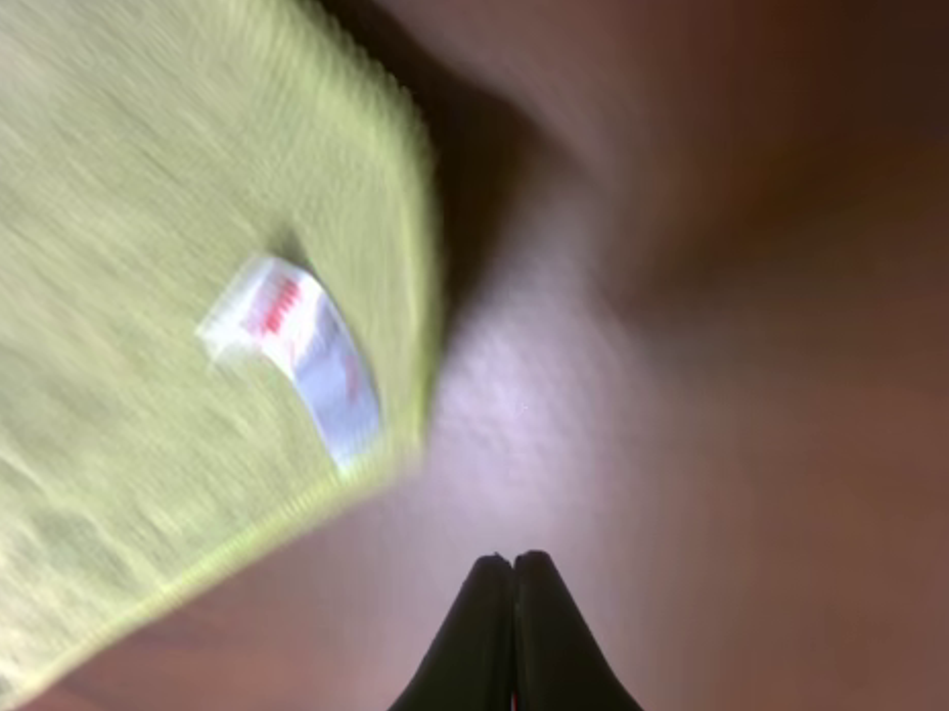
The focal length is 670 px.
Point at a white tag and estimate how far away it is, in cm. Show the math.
Position in the image: (275, 319)
Edge pixels: (228, 289), (379, 415)
Apparent size = √((379 − 228)² + (415 − 289)²) = 197 px
Real size ≈ 3.8 cm
Distance = focal length × real size ÷ apparent size = 670 × 3.8 ÷ 197 = 12.9 cm
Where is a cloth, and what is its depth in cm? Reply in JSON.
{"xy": [115, 141], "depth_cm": 11.6}
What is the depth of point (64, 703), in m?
0.247
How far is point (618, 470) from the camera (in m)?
0.130
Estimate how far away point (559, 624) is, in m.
0.070
